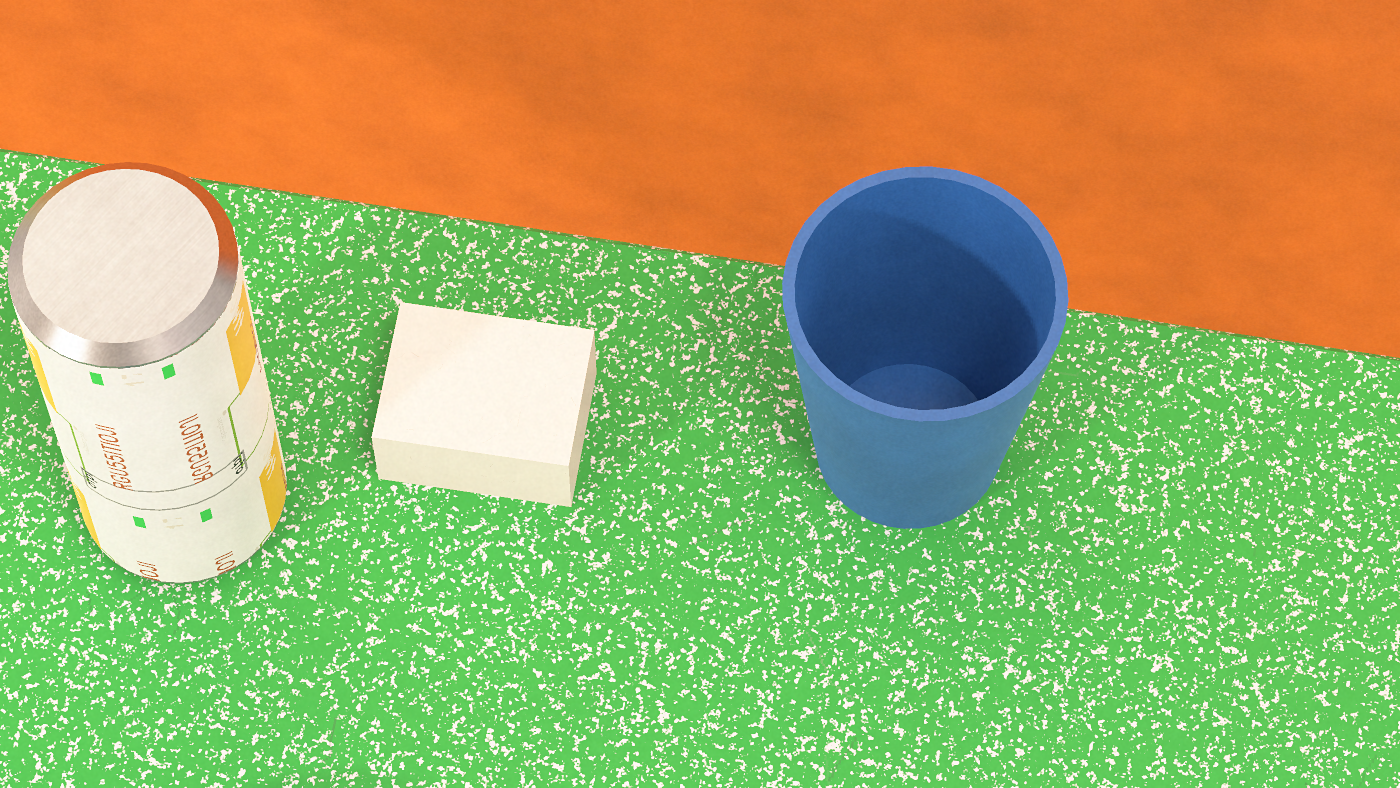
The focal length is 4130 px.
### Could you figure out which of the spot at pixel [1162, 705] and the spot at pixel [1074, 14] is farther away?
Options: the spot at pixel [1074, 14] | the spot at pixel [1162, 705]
the spot at pixel [1074, 14]

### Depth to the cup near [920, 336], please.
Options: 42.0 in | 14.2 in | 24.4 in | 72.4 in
42.0 in

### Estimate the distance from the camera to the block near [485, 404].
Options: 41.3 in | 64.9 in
41.3 in

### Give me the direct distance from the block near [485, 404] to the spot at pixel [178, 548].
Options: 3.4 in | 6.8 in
3.4 in

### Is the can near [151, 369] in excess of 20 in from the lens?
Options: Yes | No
Yes

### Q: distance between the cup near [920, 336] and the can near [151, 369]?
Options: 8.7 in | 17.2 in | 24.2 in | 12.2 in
8.7 in

